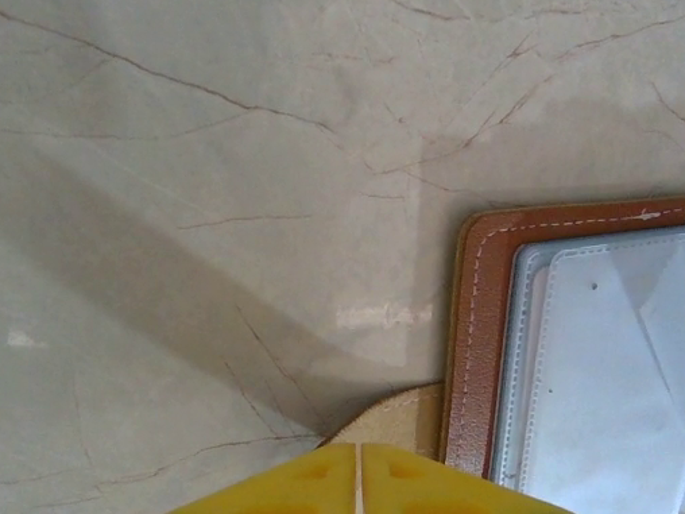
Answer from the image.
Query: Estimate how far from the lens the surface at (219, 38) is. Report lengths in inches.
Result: ~3.4 in
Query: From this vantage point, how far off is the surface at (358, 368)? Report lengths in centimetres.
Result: ~11.5 cm
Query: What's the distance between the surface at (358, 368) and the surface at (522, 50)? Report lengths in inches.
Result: ~2.8 in
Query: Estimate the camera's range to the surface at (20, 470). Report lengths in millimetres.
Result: ~101 mm
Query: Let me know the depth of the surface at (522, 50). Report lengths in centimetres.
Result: ~10.0 cm
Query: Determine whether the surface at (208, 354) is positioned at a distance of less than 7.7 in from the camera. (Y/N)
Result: Y
